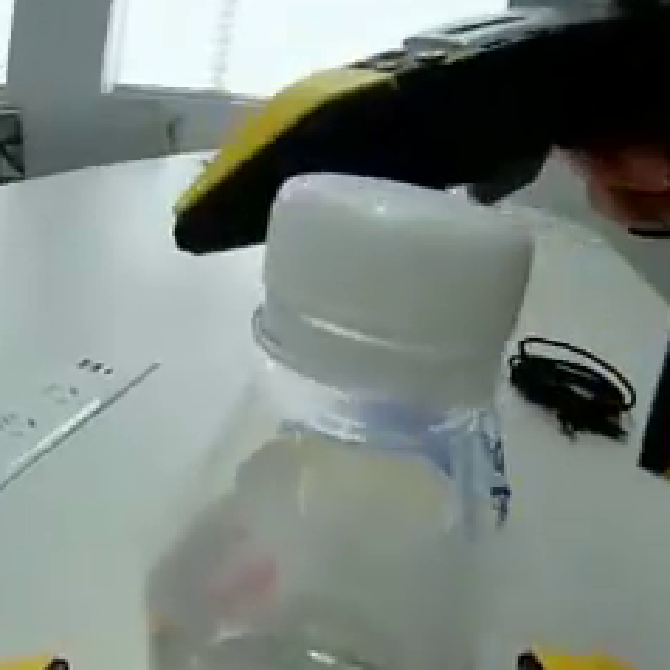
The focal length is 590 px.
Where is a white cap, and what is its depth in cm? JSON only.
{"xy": [392, 263], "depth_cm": 5.8}
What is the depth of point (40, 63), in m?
2.41
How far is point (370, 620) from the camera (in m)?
0.07
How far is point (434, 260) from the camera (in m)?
0.06
